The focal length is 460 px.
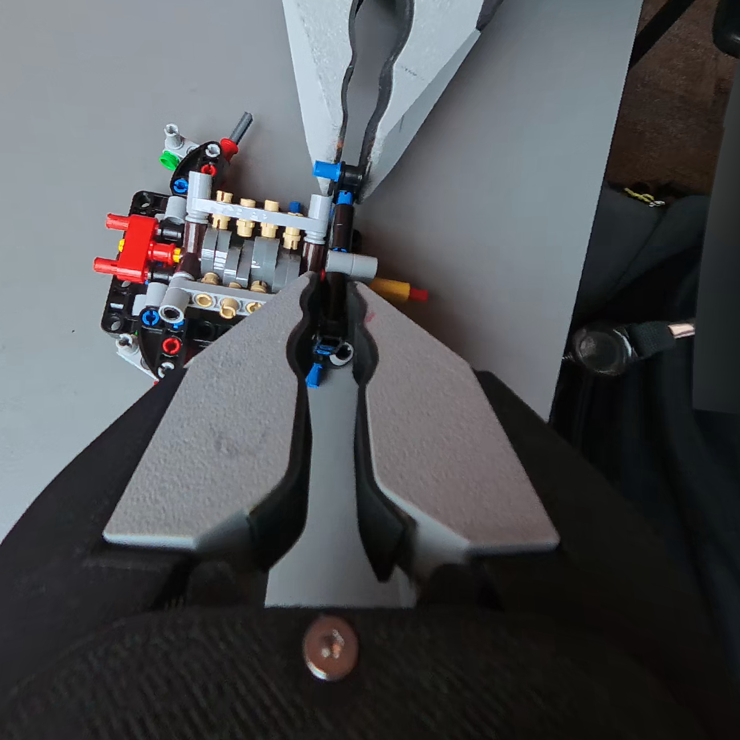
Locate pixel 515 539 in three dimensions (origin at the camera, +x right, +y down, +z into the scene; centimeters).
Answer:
(2.0, 2.3, 6.9)

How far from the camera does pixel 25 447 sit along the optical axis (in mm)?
148

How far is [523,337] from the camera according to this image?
0.195m

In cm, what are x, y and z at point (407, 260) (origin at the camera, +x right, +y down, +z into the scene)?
(1.5, -4.8, 19.0)

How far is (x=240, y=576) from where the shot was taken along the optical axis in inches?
2.88

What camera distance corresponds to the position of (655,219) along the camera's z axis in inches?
13.87

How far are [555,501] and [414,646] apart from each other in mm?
33

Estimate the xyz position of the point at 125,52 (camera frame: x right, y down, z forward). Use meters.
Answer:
(-0.106, -0.139, 0.179)

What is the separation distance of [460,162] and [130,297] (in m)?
0.152

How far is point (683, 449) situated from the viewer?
0.230m

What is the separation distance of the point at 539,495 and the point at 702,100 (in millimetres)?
1571

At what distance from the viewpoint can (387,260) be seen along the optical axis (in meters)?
0.188

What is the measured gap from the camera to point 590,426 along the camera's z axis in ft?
0.920

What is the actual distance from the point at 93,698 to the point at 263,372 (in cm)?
5.7

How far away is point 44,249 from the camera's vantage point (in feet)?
0.522

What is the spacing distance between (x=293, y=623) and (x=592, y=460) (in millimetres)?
257

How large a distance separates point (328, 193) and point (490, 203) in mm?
82

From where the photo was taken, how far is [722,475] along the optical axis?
0.716 feet
